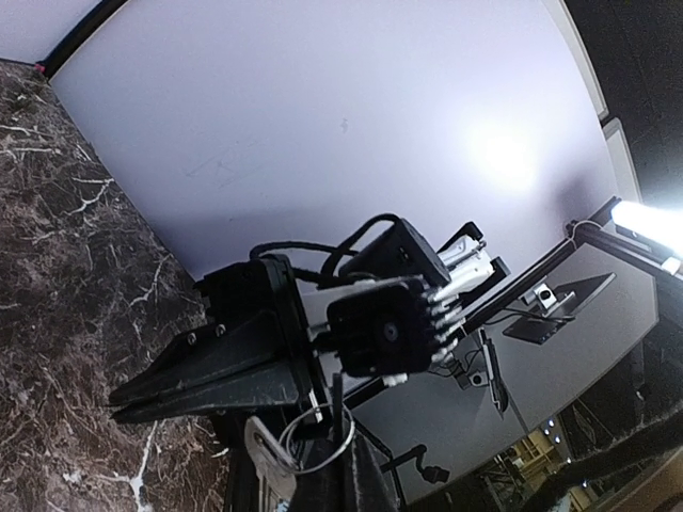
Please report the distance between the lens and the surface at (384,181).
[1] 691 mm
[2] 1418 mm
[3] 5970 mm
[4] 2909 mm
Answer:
1
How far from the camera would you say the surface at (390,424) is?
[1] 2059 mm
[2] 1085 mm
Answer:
2
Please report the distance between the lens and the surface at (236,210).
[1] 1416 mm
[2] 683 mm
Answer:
2
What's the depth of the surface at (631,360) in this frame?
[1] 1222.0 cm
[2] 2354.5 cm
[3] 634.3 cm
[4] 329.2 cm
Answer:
4
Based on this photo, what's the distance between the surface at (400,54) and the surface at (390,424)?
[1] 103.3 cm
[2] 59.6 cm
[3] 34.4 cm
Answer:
1
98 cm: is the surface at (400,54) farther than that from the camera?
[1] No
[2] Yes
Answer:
1
